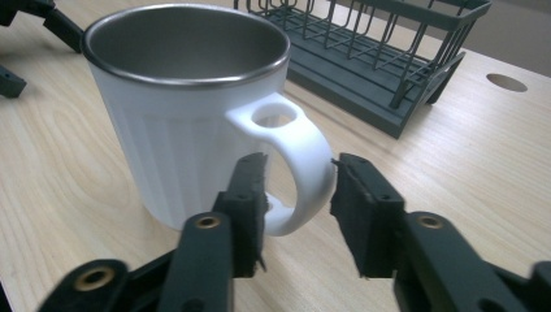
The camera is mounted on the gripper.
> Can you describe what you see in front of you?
A white mug with a metallic rim and interior stands on a light wood-grain table, with its handle between my two black gripper fingers. Behind it is a dark wire rack or basket, and part of a black object shows at the upper left. There is also a round hole in the tabletop towards the upper right.
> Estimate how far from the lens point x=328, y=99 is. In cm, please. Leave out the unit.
29.5
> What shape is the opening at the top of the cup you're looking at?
Round
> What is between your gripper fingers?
The mug's handle
